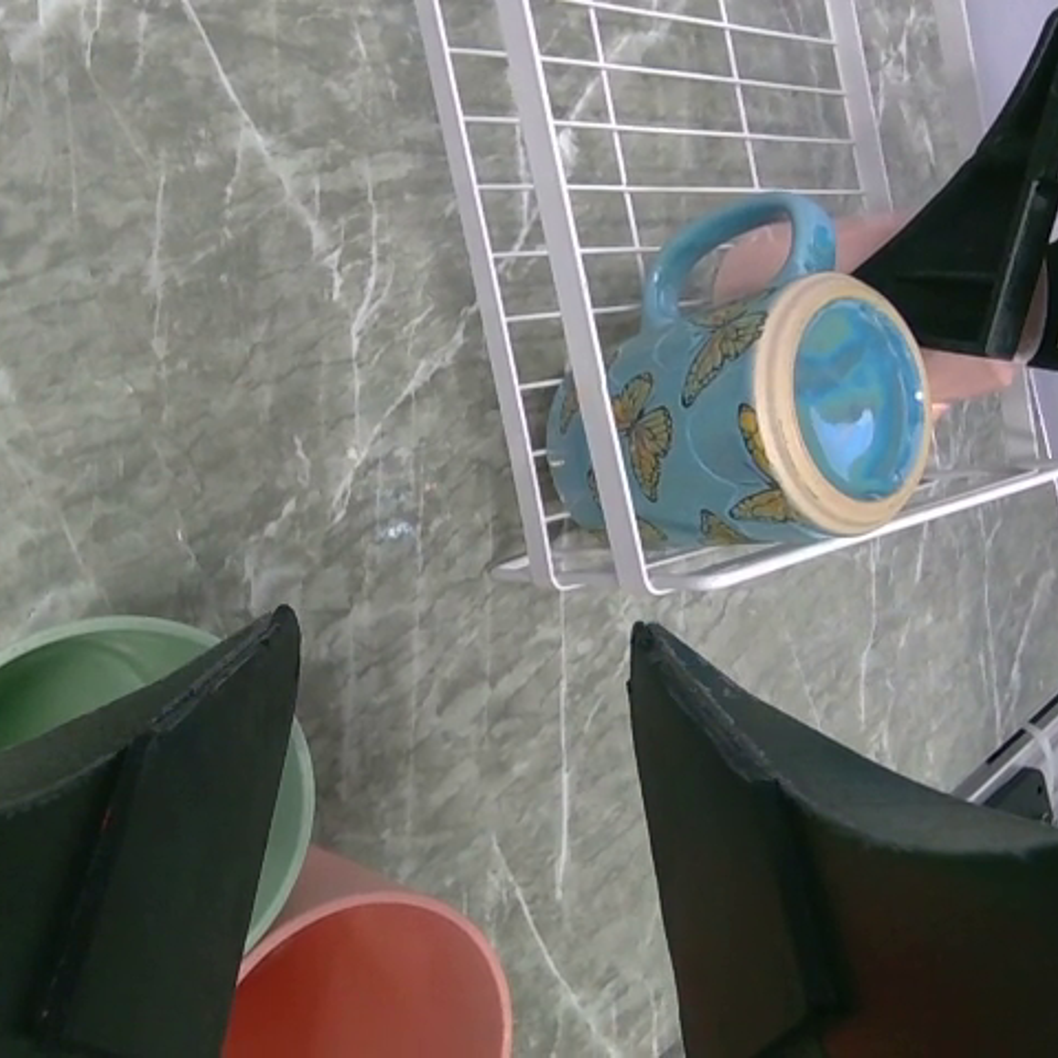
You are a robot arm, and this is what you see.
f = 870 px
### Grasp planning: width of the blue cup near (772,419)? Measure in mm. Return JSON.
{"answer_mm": 100}

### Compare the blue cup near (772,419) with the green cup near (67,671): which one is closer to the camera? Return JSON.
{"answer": "blue cup"}

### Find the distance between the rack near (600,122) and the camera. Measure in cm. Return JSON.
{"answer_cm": 42.6}

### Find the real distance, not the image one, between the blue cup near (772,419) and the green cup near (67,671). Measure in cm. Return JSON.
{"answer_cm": 24.3}

